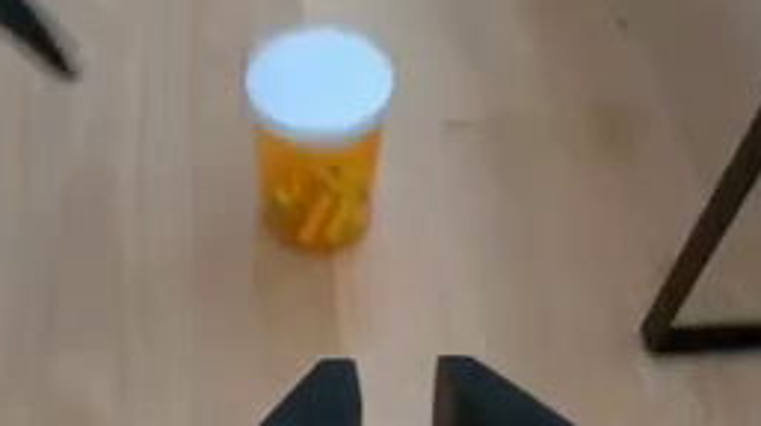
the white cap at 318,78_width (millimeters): 43
